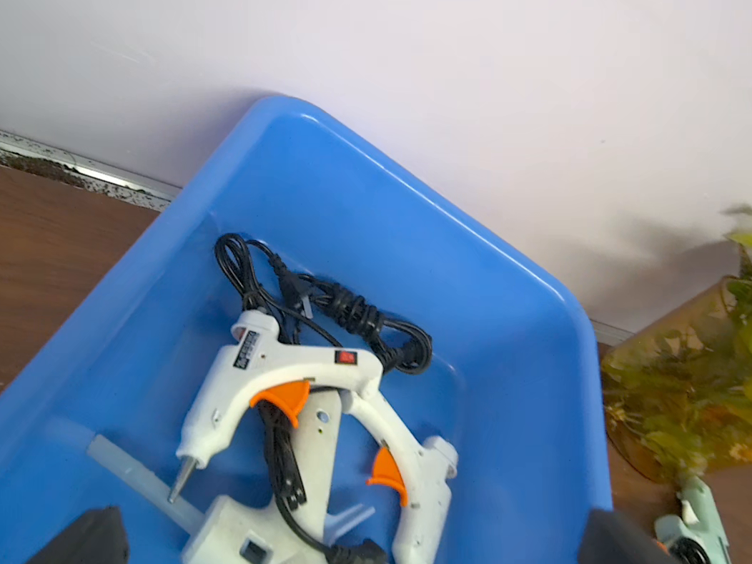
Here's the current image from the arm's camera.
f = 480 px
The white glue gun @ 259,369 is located 0.22 metres from the end effector's fingertips.
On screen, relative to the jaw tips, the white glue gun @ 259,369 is higher.
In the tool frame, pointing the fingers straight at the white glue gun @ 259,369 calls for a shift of 0.05 metres left and 0.12 metres down.
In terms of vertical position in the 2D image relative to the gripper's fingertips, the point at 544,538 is further down.
